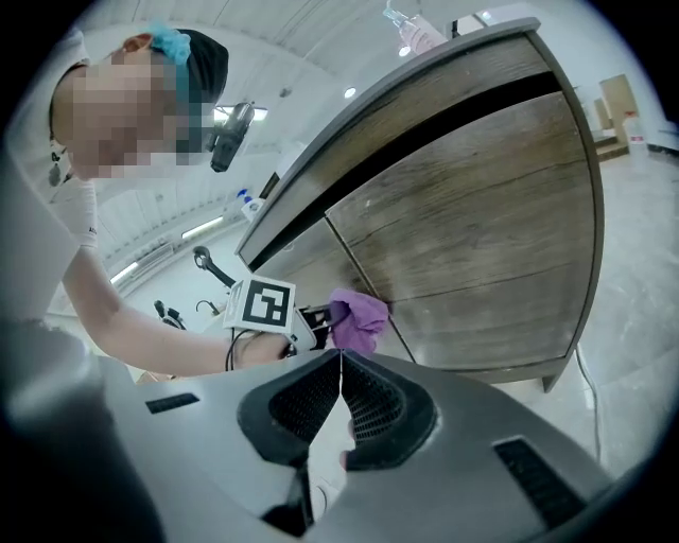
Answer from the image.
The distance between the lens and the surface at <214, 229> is 396 cm.
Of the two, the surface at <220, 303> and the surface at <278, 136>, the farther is the surface at <220, 303>.
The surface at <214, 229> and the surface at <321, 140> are 539 cm apart.
